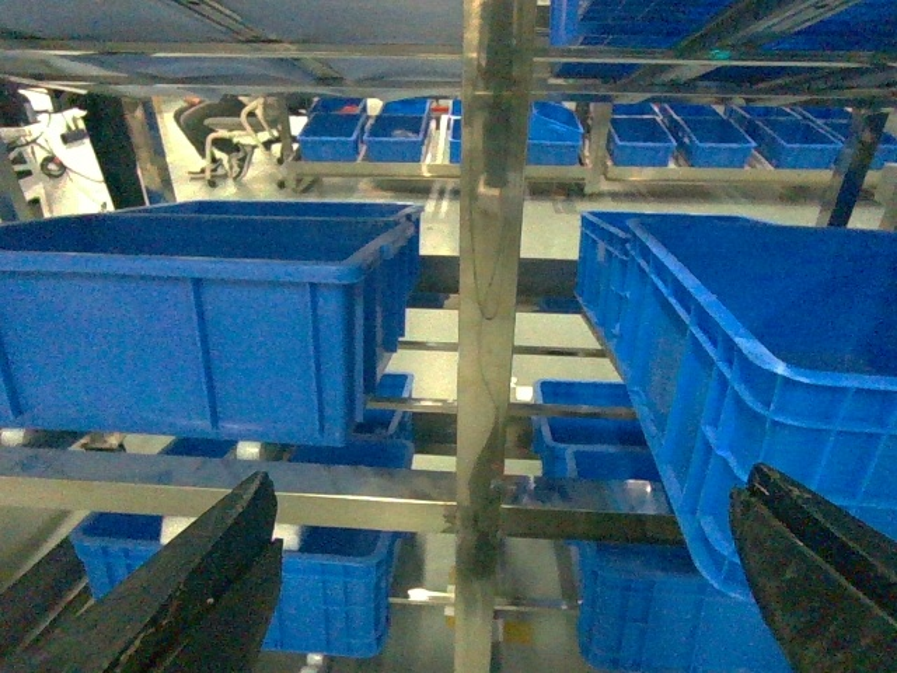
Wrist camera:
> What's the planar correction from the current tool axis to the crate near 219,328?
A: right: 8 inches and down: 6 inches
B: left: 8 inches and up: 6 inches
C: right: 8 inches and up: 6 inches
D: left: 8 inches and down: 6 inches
D: left: 8 inches and down: 6 inches
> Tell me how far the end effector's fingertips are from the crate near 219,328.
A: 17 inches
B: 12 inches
A: 17 inches
